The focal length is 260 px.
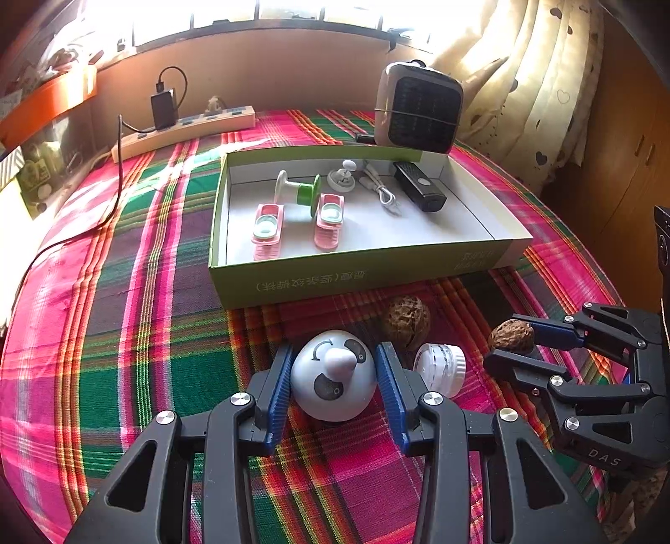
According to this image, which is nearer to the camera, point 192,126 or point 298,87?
point 192,126

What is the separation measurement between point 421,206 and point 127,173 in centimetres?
37.1

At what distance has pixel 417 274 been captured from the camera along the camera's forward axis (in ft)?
0.517

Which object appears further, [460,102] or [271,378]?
[460,102]

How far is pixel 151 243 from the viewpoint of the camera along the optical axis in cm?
16.7

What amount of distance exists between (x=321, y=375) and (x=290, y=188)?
13.7 cm

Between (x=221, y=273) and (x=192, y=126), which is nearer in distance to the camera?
(x=221, y=273)

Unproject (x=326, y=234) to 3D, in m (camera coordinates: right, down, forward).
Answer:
(-0.005, -0.033, 0.168)

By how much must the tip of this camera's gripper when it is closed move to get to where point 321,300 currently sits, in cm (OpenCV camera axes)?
(-0.8, -2.5, 2.0)

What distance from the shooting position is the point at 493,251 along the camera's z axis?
0.536 ft

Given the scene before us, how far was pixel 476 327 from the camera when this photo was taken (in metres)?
0.151

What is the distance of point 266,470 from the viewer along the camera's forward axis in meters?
0.090

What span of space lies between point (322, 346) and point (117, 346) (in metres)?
0.127

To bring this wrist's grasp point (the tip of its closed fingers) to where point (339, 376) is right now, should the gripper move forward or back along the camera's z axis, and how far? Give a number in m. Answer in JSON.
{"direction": "back", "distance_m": 0.031}

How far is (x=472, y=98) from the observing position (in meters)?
0.420

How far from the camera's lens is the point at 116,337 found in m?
0.115

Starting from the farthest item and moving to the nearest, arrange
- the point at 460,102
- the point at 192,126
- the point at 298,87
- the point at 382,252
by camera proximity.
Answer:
the point at 298,87, the point at 192,126, the point at 460,102, the point at 382,252

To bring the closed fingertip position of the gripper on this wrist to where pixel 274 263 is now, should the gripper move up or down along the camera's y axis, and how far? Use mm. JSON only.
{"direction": "up", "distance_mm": 44}

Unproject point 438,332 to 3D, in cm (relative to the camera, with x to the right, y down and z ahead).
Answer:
(6.3, 2.9, 14.6)

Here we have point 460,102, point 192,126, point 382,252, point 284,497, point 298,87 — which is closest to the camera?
point 284,497

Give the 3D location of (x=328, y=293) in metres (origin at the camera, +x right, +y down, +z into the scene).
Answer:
(-0.004, 0.005, 0.148)

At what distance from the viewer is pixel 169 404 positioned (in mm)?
100

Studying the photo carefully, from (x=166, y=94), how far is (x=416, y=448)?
1.593ft

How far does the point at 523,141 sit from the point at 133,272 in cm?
94.8

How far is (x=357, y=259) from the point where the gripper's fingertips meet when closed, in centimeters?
4.9

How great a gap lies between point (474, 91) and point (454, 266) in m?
0.541

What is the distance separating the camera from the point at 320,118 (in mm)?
408
